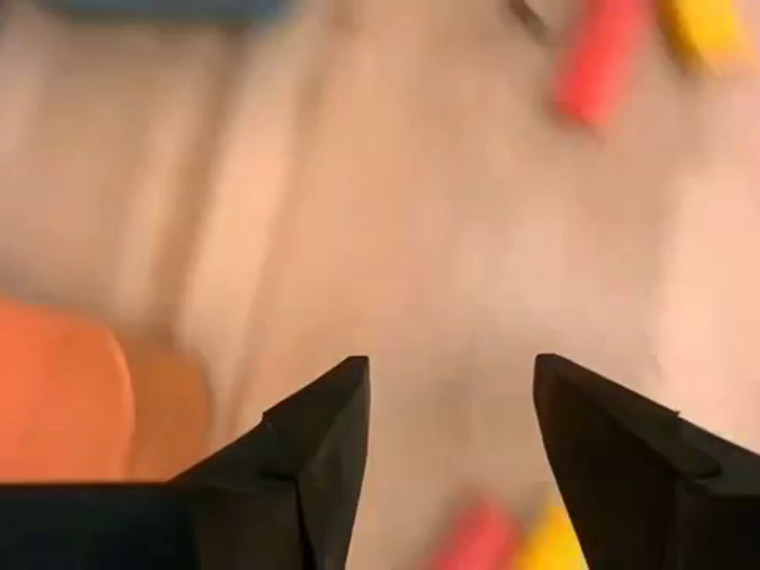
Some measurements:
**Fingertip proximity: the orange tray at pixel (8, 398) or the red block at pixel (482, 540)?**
the red block

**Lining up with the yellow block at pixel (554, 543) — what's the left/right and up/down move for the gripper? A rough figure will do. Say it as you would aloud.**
right by two inches, down by five inches

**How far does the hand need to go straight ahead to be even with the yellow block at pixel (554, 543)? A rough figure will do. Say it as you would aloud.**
three inches

